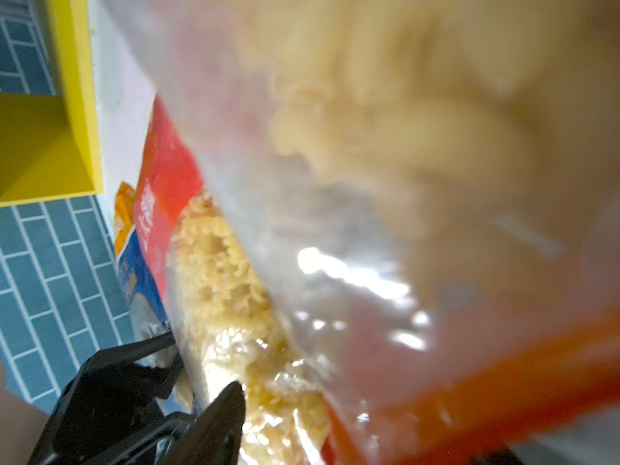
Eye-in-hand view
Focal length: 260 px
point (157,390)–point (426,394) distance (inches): 8.3
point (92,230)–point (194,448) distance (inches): 31.1
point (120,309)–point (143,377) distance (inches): 24.0
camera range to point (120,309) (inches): 27.5
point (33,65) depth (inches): 25.5
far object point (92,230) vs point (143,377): point (92,230)
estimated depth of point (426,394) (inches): 3.1
